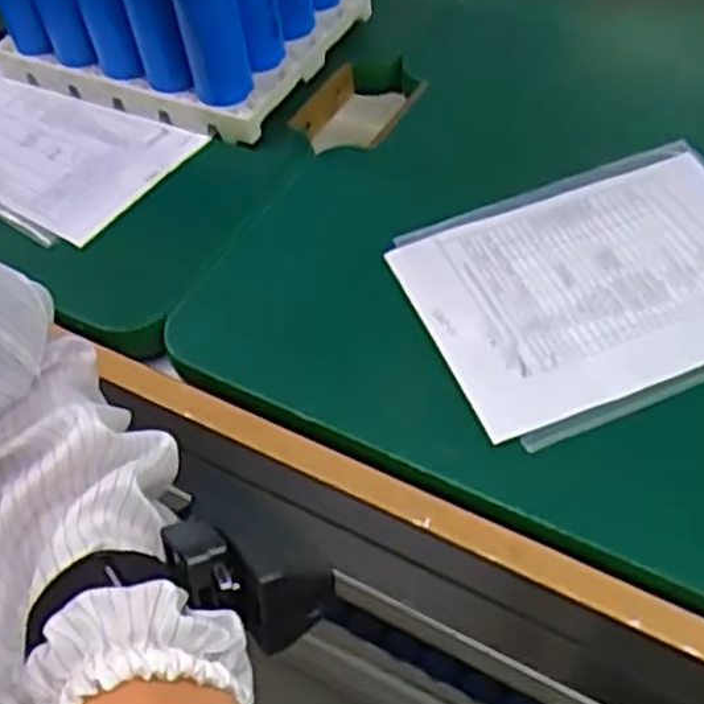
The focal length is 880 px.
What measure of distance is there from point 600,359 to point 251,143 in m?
0.283

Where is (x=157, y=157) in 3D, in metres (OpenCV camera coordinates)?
(-0.132, -0.132, 0.602)

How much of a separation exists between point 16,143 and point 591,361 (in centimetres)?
42.8

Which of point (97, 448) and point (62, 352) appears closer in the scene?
point (97, 448)

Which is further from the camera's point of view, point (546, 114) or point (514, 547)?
point (546, 114)

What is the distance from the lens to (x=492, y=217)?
20.72 inches

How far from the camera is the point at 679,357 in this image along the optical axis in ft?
1.475

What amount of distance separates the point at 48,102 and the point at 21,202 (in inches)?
4.41

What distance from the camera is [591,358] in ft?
1.520

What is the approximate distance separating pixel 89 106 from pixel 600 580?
48.0 centimetres

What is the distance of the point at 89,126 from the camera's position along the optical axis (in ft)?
2.065

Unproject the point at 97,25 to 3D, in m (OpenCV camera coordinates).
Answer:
(-0.171, -0.219, 0.595)

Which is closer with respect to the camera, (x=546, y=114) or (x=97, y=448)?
(x=97, y=448)

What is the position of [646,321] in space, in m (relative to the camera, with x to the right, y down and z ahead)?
(0.159, -0.016, 0.471)

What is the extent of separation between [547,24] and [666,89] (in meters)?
0.123

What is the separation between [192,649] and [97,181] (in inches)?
15.96

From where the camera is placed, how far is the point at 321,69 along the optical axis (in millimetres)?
634

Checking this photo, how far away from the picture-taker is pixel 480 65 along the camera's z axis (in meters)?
0.835

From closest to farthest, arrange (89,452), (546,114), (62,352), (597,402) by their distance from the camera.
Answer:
(89,452)
(62,352)
(597,402)
(546,114)

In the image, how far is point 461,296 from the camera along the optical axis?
49.4cm

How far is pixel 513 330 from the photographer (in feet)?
1.560

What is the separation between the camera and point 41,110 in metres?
0.645

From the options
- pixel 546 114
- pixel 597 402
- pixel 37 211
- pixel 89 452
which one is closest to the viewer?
pixel 89 452
